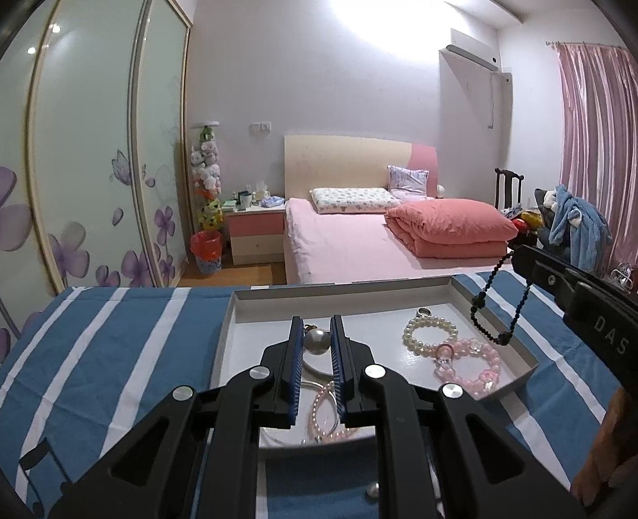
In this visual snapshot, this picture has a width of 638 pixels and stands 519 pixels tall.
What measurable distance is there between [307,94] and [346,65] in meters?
0.47

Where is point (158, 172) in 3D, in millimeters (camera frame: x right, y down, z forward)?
(-1073, -585, 1370)

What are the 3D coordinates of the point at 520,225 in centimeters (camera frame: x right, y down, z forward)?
(177.6, -30.3, 167.6)

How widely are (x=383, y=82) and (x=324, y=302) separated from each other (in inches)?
91.74

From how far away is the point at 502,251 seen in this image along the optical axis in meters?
1.19

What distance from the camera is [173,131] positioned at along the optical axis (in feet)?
4.99

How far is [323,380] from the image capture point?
0.22 m

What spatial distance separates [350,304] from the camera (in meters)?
0.33

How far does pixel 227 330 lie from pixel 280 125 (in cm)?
203.8

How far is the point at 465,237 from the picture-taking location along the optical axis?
1.11 m

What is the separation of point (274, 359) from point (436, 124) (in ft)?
8.85

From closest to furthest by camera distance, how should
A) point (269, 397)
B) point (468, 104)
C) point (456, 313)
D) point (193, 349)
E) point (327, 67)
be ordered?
point (269, 397)
point (193, 349)
point (456, 313)
point (327, 67)
point (468, 104)

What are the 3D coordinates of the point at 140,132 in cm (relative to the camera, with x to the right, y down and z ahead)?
(-103.0, -73.8, 104.9)

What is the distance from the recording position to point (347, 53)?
5.499 ft

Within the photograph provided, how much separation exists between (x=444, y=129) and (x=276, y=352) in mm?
2761

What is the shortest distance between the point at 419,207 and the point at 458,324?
1115 mm

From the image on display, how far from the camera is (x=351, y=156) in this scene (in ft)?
6.67

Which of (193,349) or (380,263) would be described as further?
(380,263)

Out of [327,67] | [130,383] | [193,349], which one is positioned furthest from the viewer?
[327,67]

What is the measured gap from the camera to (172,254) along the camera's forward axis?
163.6 centimetres

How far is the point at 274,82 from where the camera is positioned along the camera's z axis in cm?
171.6

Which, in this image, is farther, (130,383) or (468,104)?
(468,104)
